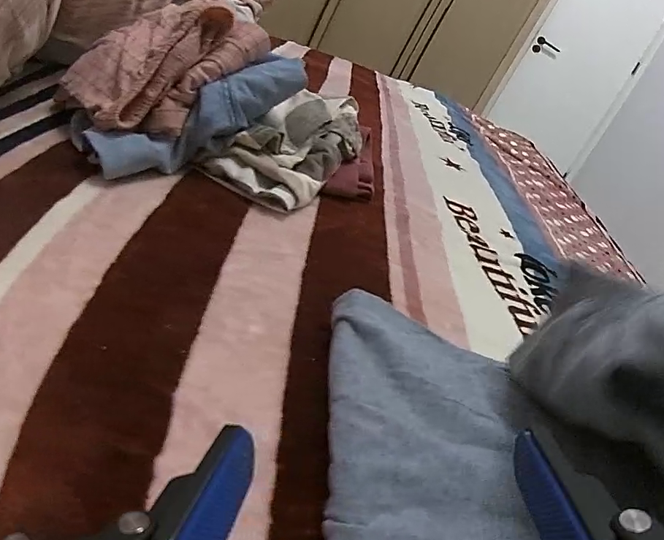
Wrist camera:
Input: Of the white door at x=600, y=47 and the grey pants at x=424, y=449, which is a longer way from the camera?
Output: The white door is the farther one.
